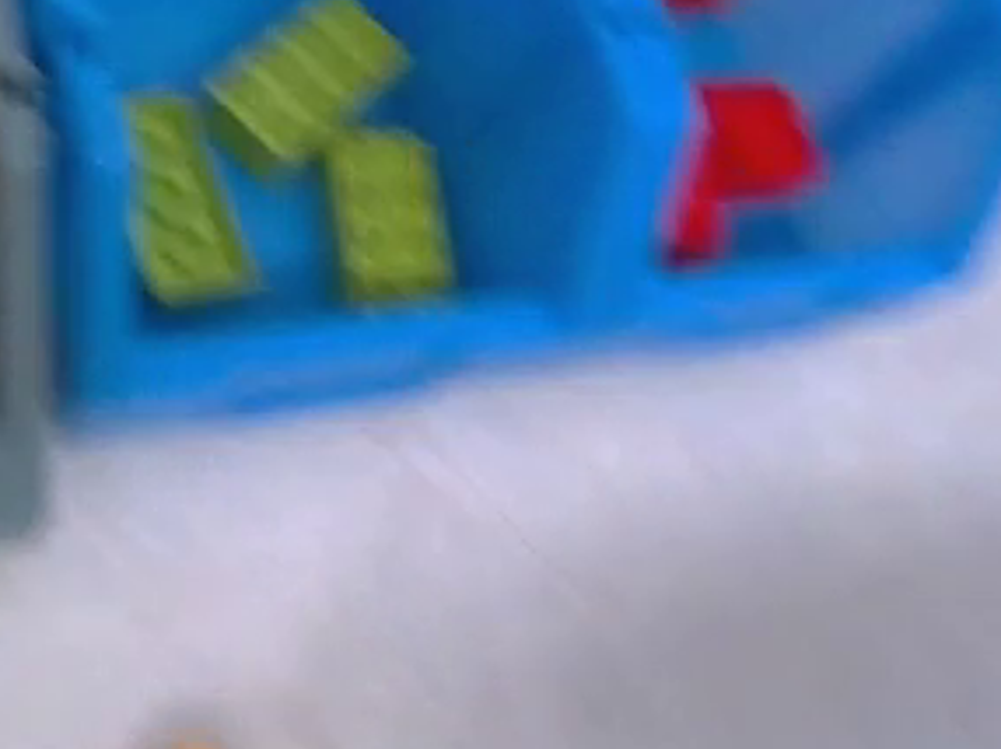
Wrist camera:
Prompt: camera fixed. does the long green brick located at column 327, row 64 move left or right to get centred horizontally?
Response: right

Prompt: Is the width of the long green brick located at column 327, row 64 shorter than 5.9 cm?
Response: Yes

